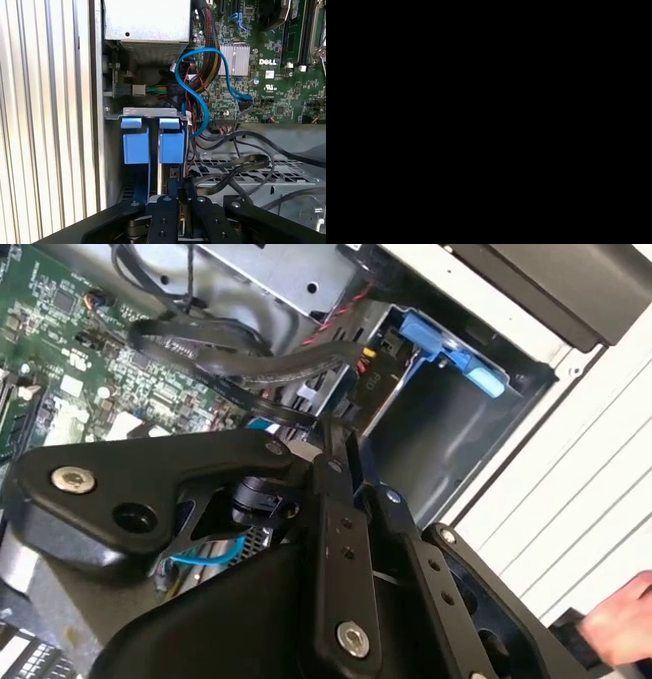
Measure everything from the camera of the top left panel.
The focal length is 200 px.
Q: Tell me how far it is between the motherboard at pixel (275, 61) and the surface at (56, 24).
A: I get 32.8 cm.
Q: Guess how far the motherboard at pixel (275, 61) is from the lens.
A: It's about 29.8 cm away.
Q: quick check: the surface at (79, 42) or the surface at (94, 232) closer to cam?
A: The surface at (94, 232), I think.
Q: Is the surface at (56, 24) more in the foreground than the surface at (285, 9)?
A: no
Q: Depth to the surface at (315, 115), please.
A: The depth is 31.4 cm.
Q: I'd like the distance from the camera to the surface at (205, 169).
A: Its depth is about 27.9 cm.
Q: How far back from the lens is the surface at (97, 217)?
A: Close to 9.2 cm.
